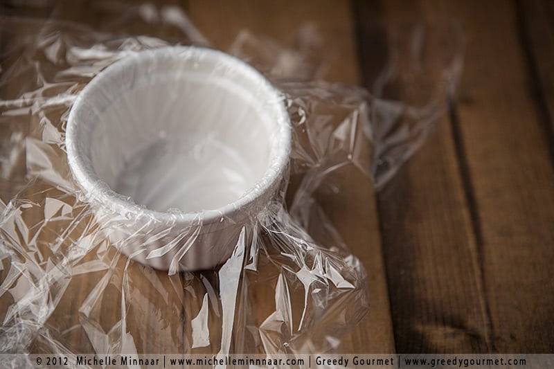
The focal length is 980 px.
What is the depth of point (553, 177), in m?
0.430
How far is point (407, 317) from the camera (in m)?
0.388
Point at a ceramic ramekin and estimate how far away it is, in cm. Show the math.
Position in the image: (178, 152)
Opposite edges: (134, 258), (221, 52)
Size in the image = √((221 − 134)² + (258 − 52)²) = 224 px
Actual size ≈ 8.9 cm
Distance from the camera = focal length × actual size / size in the image = 980 × 8.9 / 224 = 38.9 cm
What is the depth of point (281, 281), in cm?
36.8
